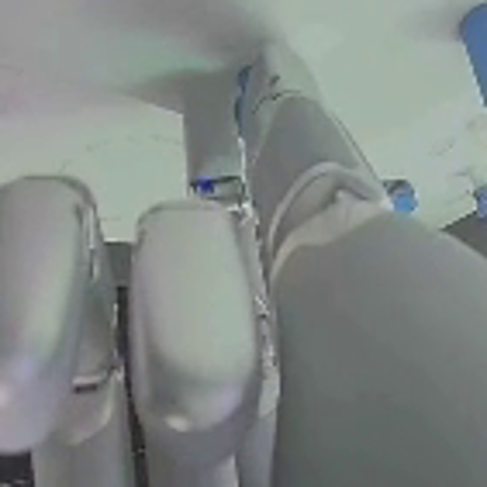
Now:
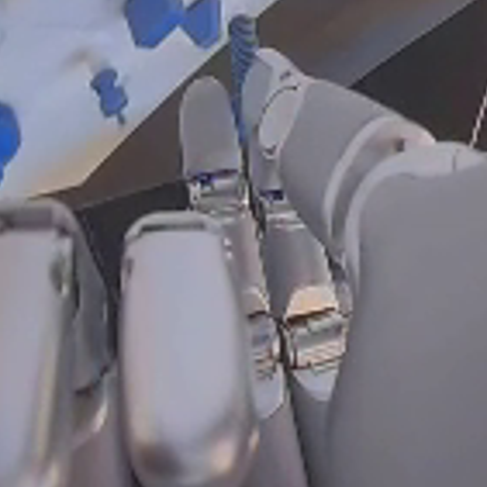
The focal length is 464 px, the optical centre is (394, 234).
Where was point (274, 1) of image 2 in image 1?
out of view
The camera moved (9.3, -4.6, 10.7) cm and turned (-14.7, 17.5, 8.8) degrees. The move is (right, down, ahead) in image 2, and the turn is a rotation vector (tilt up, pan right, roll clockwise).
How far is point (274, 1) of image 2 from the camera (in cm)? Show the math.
Same point in image 1: out of view, so can't triangulate
Estimated depth ≈ 27.7 cm
